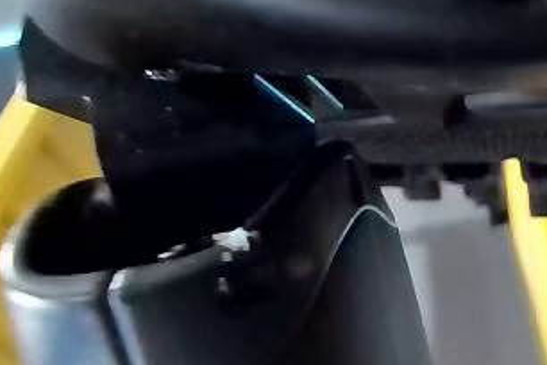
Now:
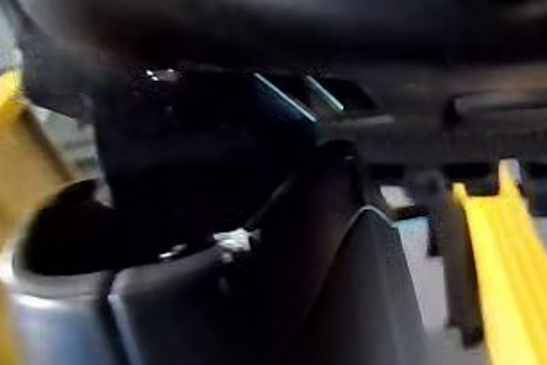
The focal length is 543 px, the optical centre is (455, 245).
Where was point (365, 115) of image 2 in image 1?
on the gripper
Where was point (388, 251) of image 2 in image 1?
on the gripper
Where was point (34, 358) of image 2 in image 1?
on the gripper
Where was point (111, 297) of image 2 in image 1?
on the gripper
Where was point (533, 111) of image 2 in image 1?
on the gripper
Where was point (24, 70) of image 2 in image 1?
on the gripper
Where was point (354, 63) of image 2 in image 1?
on the gripper
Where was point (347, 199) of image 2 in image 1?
on the gripper
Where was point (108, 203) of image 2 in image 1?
on the gripper
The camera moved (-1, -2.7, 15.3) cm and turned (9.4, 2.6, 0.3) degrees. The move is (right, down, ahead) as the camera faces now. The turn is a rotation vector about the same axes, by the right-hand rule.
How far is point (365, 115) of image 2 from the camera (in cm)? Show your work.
Same point in image 1: it moves with the camera, so can't triangulate
Depth by eye ≈ 7.3 cm
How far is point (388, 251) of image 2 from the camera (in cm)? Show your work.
Same point in image 1: it moves with the camera, so can't triangulate
Depth by eye ≈ 7.5 cm
